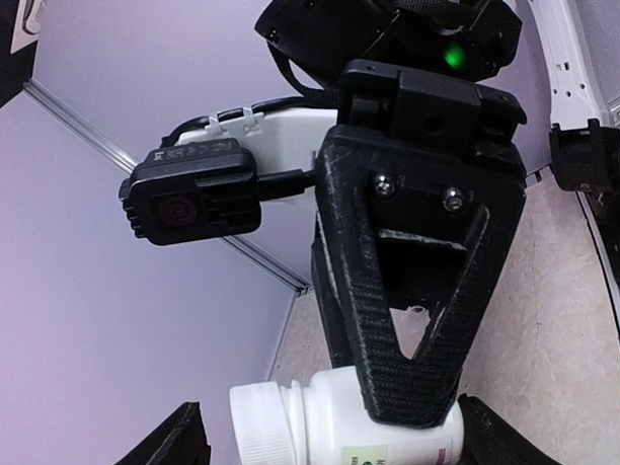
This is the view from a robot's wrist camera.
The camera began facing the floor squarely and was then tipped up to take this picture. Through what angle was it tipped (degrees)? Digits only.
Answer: 70
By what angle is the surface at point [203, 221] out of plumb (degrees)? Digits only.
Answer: 16
